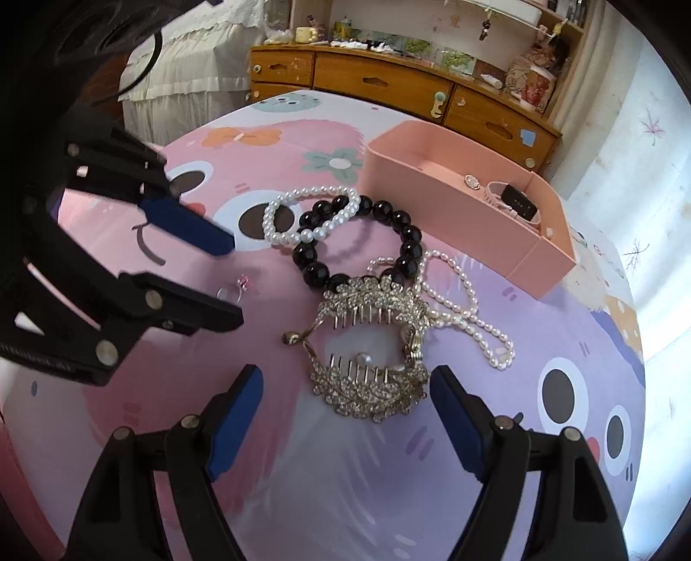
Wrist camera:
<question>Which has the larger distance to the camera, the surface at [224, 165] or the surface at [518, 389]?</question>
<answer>the surface at [224, 165]</answer>
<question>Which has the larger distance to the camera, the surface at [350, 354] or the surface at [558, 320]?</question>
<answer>the surface at [558, 320]</answer>
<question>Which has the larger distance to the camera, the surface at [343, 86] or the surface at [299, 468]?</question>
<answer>the surface at [343, 86]</answer>
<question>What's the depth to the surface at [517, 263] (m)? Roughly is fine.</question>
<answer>0.16 m</answer>
